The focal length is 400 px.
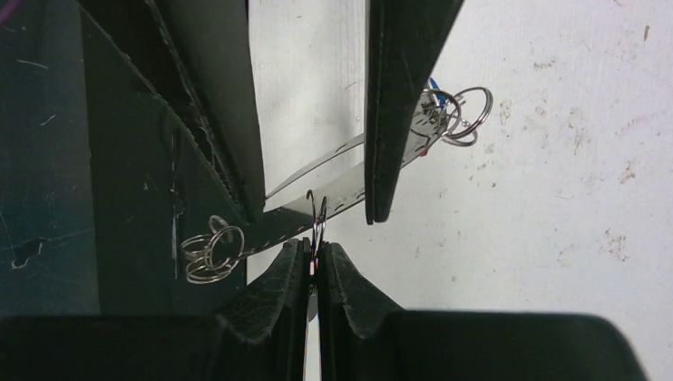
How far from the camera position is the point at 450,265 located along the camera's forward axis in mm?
372

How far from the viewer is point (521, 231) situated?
0.373 meters

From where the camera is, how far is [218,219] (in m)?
0.342

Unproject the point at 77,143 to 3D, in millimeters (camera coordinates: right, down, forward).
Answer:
(-220, -40, 325)

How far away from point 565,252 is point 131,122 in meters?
0.412

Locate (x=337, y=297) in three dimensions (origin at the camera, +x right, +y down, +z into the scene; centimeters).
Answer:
(0.0, 2.4, 9.0)

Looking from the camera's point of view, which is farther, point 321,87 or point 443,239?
point 443,239

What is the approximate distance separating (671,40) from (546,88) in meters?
0.118

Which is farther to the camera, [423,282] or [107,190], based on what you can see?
[423,282]

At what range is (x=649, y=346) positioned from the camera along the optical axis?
405 millimetres

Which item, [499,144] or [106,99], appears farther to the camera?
[499,144]

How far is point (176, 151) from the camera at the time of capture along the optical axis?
33.2cm

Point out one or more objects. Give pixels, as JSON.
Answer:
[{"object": "keyring", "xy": [239, 244]}, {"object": "small wire ring", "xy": [316, 210]}]

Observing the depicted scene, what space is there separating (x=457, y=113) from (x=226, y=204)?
21.8cm

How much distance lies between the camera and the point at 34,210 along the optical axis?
33.0 cm

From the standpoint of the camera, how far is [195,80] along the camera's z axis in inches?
3.01

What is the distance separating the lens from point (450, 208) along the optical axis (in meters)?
0.364

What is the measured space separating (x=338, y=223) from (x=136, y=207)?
179 mm
